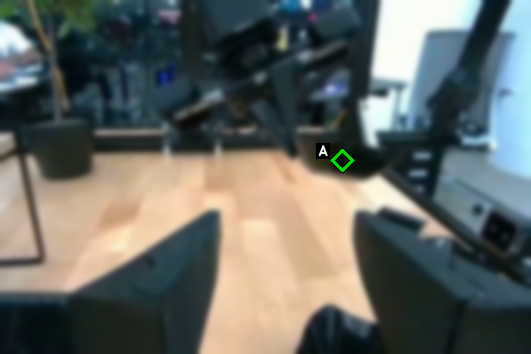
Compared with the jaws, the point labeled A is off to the right.
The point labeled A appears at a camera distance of 27.0 cm.
